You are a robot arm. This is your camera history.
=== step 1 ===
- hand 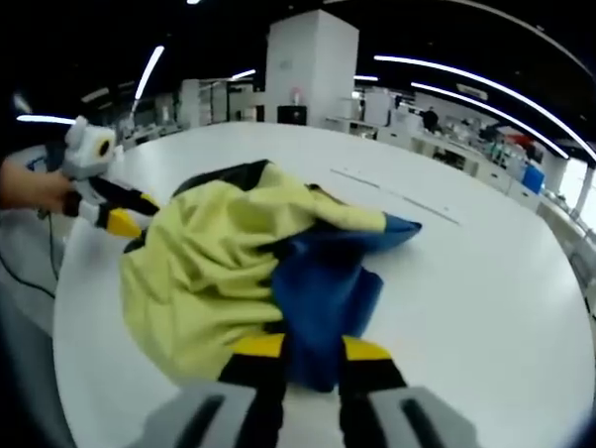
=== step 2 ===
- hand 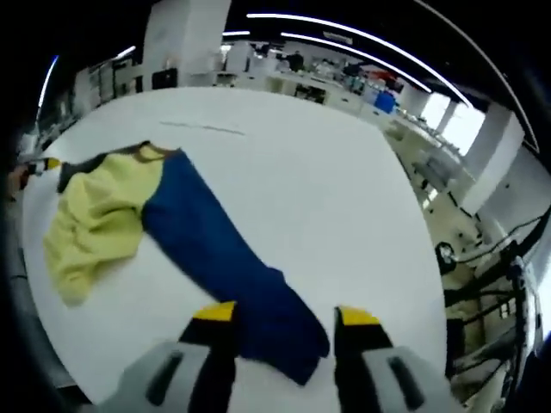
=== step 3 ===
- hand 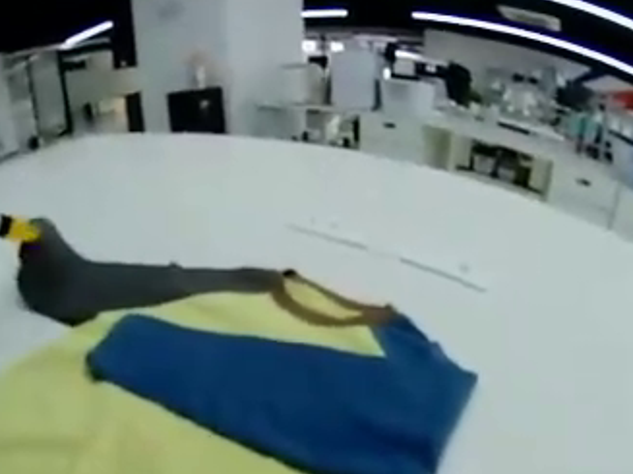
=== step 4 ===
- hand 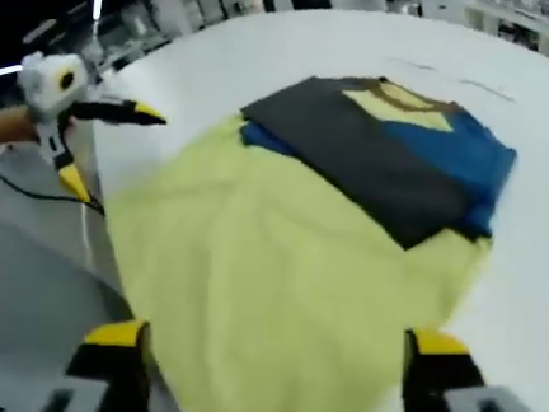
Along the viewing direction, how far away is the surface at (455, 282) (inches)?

6.0

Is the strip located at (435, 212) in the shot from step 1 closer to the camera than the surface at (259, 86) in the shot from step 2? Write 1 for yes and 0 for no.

1

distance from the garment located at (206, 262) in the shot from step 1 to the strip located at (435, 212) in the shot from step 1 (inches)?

14.2

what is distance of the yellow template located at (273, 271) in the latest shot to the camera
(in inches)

7.8

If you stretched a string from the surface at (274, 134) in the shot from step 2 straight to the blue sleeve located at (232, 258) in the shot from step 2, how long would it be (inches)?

13.5

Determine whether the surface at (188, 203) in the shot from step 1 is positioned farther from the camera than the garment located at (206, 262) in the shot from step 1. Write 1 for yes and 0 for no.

1

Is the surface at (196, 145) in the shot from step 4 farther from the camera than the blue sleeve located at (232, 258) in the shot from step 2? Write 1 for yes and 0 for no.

1

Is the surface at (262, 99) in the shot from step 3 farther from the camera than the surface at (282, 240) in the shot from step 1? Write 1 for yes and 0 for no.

1

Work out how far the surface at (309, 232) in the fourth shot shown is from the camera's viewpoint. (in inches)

8.5

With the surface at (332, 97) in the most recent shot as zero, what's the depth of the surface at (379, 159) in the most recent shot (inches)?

-4.1

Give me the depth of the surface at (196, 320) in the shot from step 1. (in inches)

4.8

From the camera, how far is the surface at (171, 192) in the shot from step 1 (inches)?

13.9

